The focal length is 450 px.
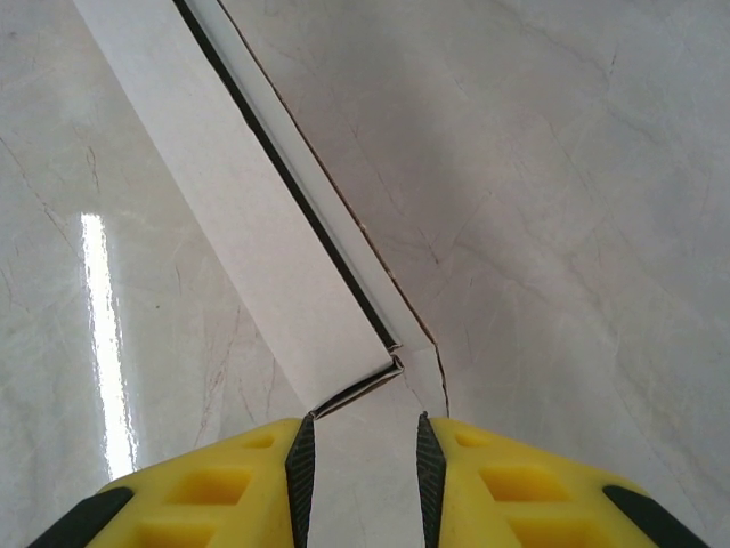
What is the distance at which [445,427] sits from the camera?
8.2 cm

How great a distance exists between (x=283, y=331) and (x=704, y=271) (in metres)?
0.278

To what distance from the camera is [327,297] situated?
0.396ft

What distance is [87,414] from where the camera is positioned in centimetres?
23.3

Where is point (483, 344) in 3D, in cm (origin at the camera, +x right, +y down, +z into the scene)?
(7.0, 3.9, 25.3)

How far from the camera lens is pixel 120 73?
0.137m

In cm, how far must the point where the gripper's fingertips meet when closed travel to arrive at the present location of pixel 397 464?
15.6

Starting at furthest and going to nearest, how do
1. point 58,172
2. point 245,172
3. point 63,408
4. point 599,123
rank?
point 599,123 → point 58,172 → point 63,408 → point 245,172

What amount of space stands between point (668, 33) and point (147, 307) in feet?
1.309

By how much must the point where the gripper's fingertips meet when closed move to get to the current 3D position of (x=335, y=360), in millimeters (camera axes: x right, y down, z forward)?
(-8, -13, 25)

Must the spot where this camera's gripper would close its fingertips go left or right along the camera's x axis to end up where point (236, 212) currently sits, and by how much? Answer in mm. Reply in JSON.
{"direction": "left", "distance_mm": 36}

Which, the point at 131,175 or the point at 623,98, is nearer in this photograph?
the point at 131,175

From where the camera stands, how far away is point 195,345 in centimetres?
24.5

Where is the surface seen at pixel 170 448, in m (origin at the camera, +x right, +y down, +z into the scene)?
(-0.098, 0.089, 0.231)

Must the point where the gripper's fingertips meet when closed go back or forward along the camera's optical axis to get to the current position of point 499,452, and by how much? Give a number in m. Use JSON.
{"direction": "back", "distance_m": 0.021}

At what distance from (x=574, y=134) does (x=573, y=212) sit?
5.7 cm

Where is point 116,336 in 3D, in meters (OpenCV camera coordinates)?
(-0.133, 0.033, 0.244)

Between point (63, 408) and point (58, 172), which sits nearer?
point (63, 408)

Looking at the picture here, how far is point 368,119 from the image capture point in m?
0.289

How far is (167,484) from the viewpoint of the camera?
0.065 m

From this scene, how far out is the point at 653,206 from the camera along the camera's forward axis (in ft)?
0.928

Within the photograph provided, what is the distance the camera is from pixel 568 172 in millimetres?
286

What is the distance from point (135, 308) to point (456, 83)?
0.246m

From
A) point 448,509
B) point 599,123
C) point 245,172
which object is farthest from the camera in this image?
point 599,123

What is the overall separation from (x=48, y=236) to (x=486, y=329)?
0.258m

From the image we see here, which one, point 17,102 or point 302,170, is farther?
point 17,102

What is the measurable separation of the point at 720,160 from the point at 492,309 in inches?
7.57
